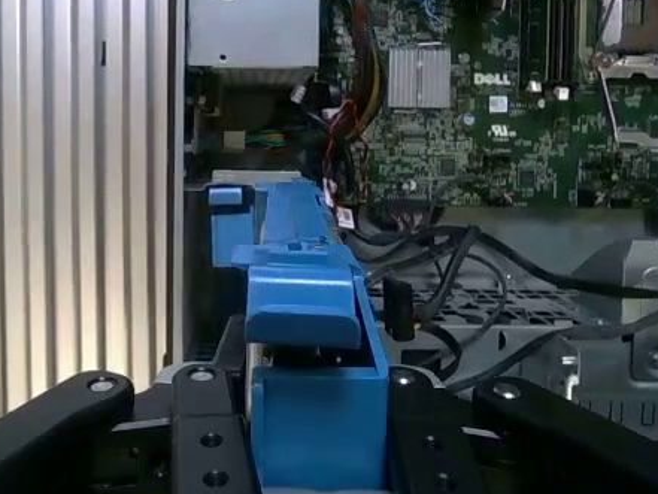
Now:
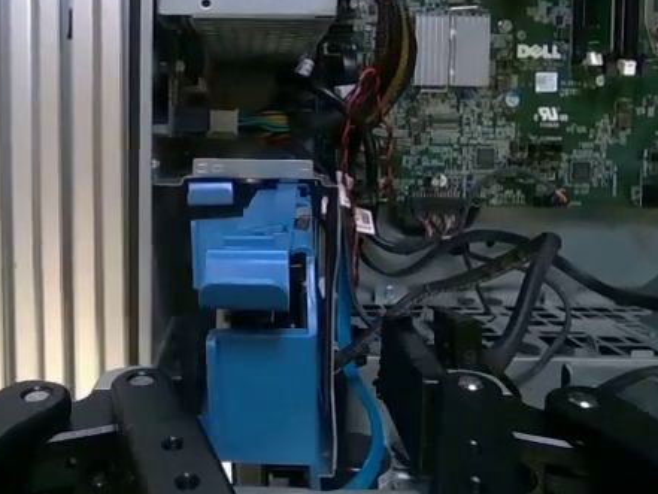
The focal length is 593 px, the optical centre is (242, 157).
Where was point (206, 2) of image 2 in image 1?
[223, 56]
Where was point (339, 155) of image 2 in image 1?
[324, 166]
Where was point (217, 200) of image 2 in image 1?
[230, 201]
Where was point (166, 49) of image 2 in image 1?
[191, 87]
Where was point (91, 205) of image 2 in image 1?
[121, 205]
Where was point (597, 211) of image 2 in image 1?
[540, 210]
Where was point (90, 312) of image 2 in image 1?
[119, 294]
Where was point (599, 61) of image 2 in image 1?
[538, 89]
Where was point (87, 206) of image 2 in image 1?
[117, 206]
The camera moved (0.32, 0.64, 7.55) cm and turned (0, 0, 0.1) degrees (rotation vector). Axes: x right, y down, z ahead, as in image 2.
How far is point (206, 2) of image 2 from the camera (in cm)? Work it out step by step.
In image 1: (223, 56)
Lens distortion: small
Without the rotation = (223, 56) rotated by (0, 0, -0.1) degrees = (223, 56)
Disparity in y = 56 - 2 = 54 px
Pixels from centre = 56 - 157 = -101 px
Depth = (focal length * move down - pixels from centre * move ahead) / disparity = (593 * 0.64 - (-101) * 7.55) / 54 = (379.52 - (-762.55)) / 54 = 1142.07 / 54 = 21.1 cm
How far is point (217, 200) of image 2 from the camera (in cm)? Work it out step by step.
In image 1: (230, 201)
Lens distortion: small
Without the rotation = (230, 201) rotated by (0, 0, -0.1) degrees = (230, 201)
Disparity in x = 230 - 217 = 13 px
Pixels from centre = 230 - 242 = -12 px
Depth = (focal length * move right - pixels from centre * move ahead) / disparity = (593 * 0.32 - (-12) * 7.55) / 13 = (189.76 - (-90.6)) / 13 = 280.36 / 13 = 21.6 cm
